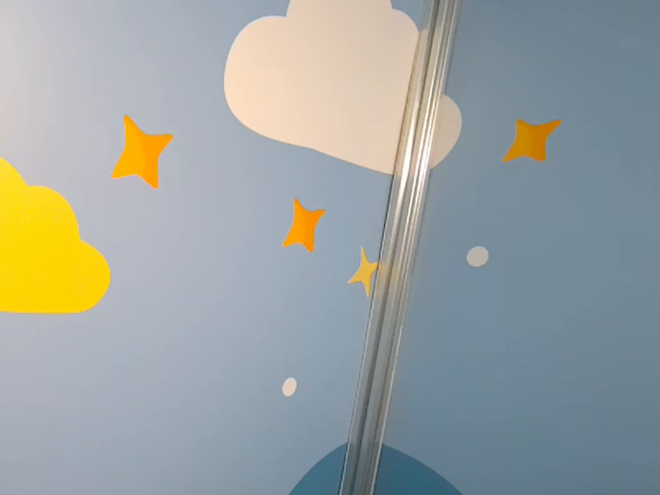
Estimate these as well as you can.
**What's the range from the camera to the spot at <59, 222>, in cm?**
Approx. 52.3 cm.

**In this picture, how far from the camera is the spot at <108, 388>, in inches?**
Approx. 22.7 in.

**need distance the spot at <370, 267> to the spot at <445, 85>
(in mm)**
Approx. 232 mm.

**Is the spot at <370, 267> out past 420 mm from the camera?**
Yes.

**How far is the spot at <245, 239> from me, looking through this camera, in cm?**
Approx. 71.2 cm.

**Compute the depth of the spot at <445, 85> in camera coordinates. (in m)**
Approx. 0.921 m.

